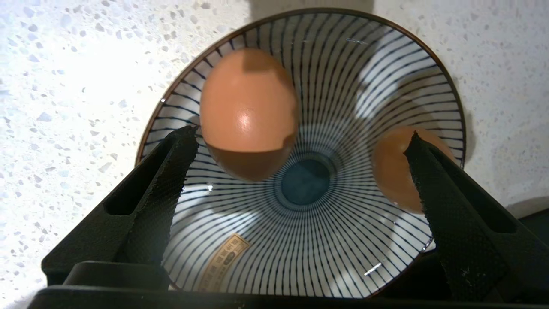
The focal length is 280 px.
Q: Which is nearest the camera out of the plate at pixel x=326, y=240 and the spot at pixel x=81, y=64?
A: The spot at pixel x=81, y=64.
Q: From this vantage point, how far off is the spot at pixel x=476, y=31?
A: Approximately 16.9 cm.
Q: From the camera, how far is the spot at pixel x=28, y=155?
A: Approximately 13.6 cm.
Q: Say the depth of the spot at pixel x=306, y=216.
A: Approximately 18.0 cm.
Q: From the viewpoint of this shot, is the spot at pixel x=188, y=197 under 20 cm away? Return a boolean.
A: True
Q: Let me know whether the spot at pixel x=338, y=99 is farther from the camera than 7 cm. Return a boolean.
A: True
